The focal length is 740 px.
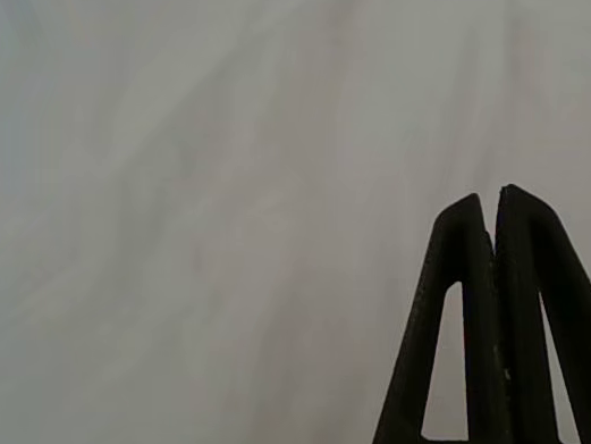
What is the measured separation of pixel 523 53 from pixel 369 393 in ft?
0.48

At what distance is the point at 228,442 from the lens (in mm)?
241

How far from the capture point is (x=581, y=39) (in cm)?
27.4

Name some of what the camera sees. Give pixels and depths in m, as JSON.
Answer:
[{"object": "wrinkled white duvet", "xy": [153, 172], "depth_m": 0.308}]

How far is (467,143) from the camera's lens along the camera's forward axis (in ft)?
0.88

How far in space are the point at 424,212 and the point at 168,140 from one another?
11.5 cm

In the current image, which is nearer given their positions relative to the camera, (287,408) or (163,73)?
(287,408)

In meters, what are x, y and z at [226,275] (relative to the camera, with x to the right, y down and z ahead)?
(-0.023, 0.019, 0.272)

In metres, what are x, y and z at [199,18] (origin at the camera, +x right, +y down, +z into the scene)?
(-0.040, -0.089, 0.339)

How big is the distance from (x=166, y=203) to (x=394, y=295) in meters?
0.10

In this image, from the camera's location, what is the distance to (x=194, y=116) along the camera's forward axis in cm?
31.5

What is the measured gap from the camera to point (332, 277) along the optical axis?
0.840 feet

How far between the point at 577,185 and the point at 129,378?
16.9 centimetres

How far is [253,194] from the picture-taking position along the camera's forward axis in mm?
286

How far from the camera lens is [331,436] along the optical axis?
23.1 centimetres

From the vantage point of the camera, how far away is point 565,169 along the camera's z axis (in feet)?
0.82
